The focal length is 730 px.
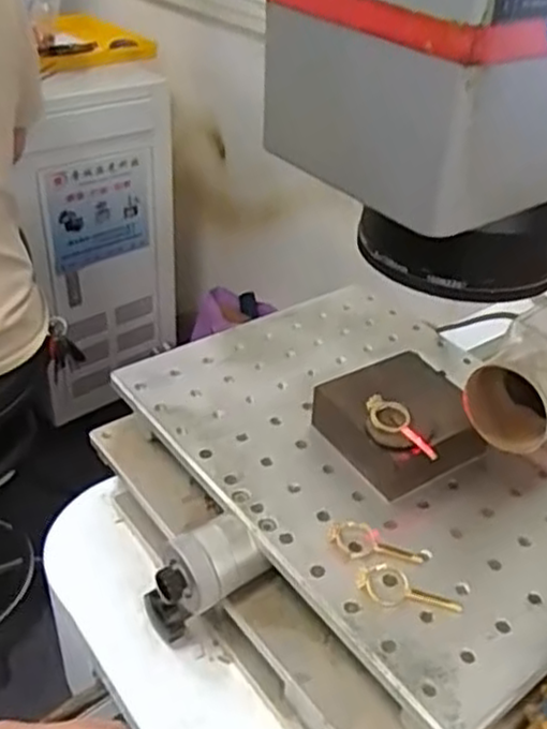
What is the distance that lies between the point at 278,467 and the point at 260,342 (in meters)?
0.124

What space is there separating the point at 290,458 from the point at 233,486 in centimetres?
3.9

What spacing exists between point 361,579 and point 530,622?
0.265ft

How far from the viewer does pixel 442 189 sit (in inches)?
8.79

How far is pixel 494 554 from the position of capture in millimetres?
373

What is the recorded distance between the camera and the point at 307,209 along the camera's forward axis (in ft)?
5.435

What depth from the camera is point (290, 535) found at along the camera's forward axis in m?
0.378

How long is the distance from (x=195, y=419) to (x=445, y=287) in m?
0.210

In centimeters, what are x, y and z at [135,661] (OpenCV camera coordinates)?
(-7.6, 16.6, 42.4)

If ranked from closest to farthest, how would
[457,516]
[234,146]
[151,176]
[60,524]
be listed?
[457,516]
[60,524]
[151,176]
[234,146]

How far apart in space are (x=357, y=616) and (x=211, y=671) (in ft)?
0.391

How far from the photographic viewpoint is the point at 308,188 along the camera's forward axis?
5.347 feet

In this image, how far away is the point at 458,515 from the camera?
1.290 ft

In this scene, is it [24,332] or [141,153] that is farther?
[141,153]

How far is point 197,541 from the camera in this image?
38.1 centimetres

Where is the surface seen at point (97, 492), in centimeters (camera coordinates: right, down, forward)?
(-12.1, 8.8, 52.1)

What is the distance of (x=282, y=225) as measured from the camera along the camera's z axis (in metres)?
1.674

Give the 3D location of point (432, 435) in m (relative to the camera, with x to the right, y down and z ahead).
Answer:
(0.086, 0.039, 0.395)

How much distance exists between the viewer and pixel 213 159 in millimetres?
1579

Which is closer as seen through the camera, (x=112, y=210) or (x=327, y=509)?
(x=327, y=509)

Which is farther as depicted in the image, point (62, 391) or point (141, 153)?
point (62, 391)

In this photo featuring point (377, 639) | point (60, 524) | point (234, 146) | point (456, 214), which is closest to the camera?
point (456, 214)

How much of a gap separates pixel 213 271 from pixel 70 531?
4.198ft
